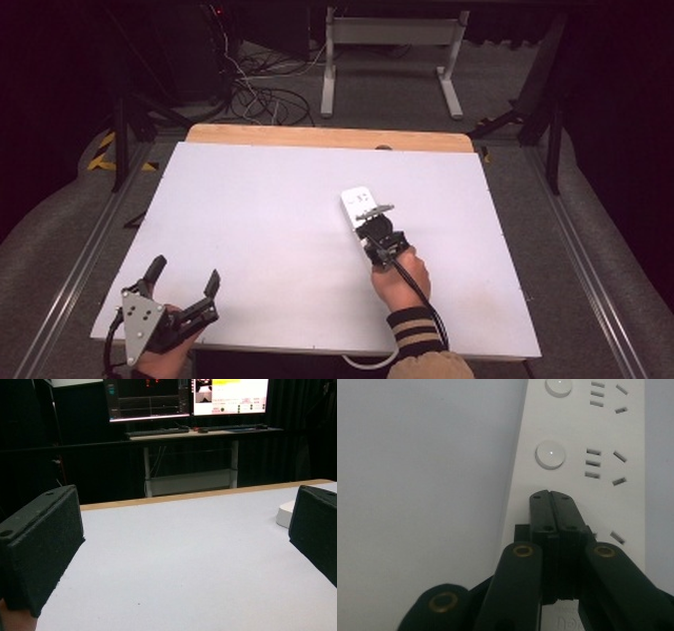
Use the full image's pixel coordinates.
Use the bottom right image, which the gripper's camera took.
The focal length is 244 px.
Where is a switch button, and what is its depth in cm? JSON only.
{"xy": [550, 454], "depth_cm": 12.5}
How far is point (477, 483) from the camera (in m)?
0.143
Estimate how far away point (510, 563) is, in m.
0.065
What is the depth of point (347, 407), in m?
0.144
